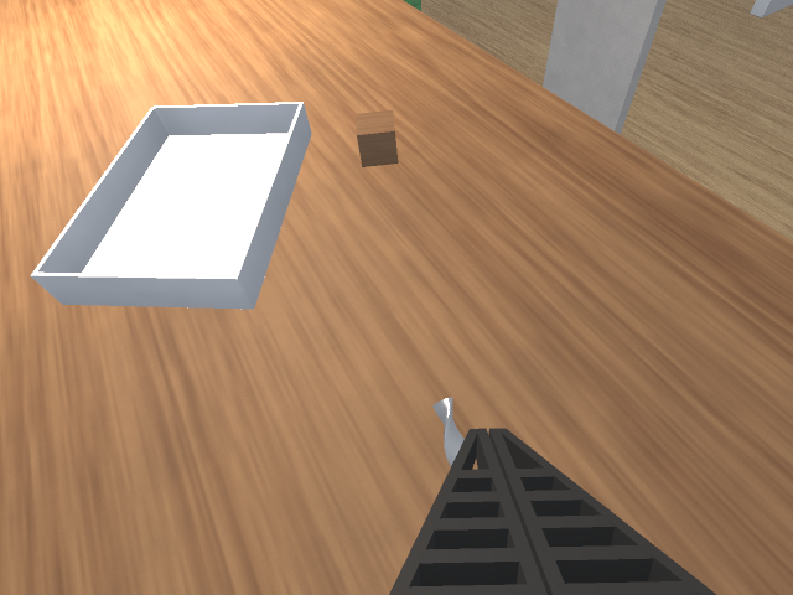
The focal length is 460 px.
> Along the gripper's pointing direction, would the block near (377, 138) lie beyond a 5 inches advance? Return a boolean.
true
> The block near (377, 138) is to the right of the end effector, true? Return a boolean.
false
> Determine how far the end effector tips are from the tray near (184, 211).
10.7 inches
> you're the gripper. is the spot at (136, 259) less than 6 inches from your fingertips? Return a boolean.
false
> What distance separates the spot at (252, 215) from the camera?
11.9 inches
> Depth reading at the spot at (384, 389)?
8.8 inches
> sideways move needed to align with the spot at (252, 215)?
left: 4.5 inches
